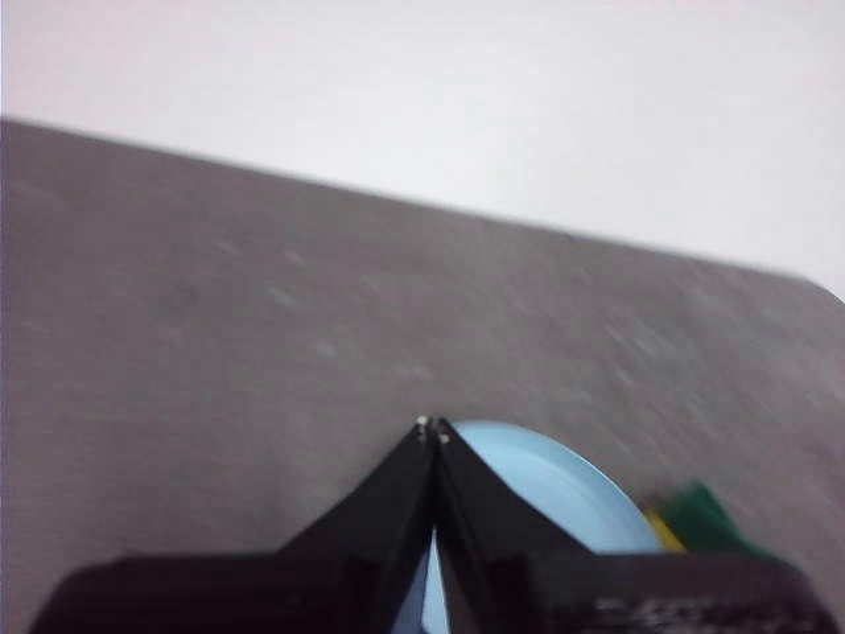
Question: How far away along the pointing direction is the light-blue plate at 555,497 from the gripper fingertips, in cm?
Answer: roughly 26.5 cm

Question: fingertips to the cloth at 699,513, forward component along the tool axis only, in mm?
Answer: roughly 277 mm

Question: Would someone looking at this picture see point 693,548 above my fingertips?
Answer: no

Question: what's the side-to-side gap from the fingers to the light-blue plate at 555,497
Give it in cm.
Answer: right: 9.3 cm

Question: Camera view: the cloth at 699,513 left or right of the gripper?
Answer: right

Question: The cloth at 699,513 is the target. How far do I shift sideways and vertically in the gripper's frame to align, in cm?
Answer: right: 21.0 cm, down: 23.9 cm

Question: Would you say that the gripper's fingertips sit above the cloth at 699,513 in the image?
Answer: yes

